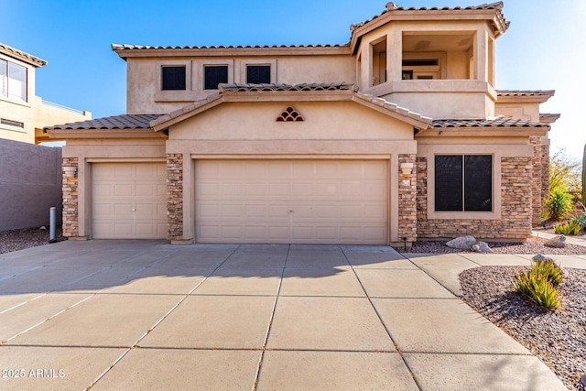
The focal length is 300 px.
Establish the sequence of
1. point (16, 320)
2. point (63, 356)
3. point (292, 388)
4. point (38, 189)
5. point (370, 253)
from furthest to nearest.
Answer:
point (38, 189) → point (370, 253) → point (16, 320) → point (63, 356) → point (292, 388)

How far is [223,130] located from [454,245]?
7.39 m

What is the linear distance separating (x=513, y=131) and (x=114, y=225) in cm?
1272

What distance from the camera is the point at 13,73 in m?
18.6

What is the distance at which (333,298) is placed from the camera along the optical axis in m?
4.85

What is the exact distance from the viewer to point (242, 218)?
9180mm

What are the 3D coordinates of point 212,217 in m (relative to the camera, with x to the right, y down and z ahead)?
(-2.43, 0.67, 9.23)

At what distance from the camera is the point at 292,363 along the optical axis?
122 inches

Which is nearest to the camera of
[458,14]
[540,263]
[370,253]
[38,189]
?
[540,263]

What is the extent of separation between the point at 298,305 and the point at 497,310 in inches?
112

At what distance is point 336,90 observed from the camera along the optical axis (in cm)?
855

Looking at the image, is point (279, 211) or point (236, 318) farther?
point (279, 211)

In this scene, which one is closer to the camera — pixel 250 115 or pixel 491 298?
pixel 491 298

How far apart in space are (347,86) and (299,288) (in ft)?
19.4

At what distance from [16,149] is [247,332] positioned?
1341 centimetres

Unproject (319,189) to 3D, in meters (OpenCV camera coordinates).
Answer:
(0.78, -0.19, 9.10)

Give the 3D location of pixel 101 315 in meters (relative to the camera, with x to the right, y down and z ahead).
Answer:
(-2.63, 1.65, 4.17)

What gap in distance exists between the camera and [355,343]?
11.4ft

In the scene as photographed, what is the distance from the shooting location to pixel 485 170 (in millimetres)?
9227

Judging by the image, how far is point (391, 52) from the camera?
34.2 feet

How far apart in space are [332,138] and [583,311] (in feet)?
20.9

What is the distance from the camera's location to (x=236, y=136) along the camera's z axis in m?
8.98

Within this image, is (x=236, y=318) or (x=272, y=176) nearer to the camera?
(x=236, y=318)
